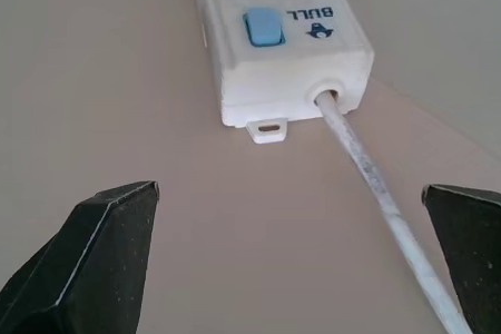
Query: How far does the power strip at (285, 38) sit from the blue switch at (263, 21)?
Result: 1.1 centimetres.
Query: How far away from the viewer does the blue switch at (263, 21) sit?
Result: 16.8 centimetres.
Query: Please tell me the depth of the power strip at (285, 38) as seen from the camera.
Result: 17.0 centimetres.
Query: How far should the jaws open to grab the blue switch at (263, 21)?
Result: 1.3 centimetres.
